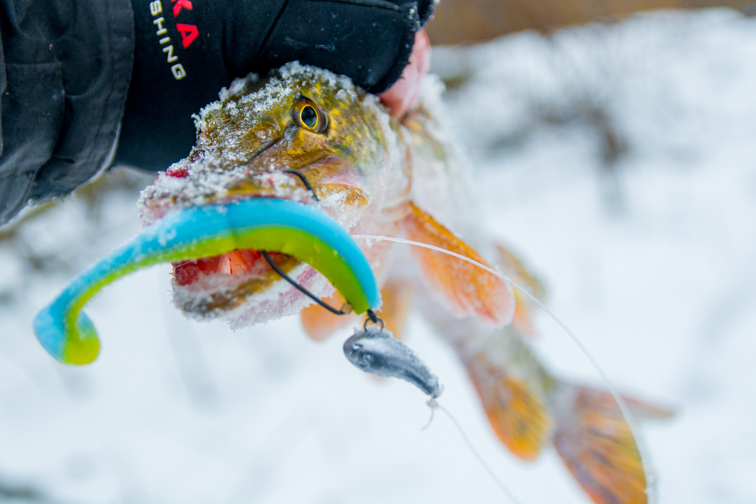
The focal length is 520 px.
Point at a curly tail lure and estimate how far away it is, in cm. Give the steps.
Pixel: (212, 240)
Endpoints: (37, 315), (345, 231)
Span in pixels = √((345 − 37)² + (315 − 231)²) = 319 px
True span ≈ 8.4 cm
Distance = focal length × true span ÷ span in pixels = 520 × 8.4 ÷ 319 = 13.7 cm
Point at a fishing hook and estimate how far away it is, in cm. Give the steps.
Pixel: (316, 298)
Endpoints: (261, 252), (382, 327)
Span in pixels = √((382 − 261)² + (327 − 252)²) = 142 px
True span ≈ 4.3 cm
Distance = focal length × true span ÷ span in pixels = 520 × 4.3 ÷ 142 = 15.7 cm
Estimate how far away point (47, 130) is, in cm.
19.8
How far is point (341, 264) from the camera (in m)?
0.152
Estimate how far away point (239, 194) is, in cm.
14.0
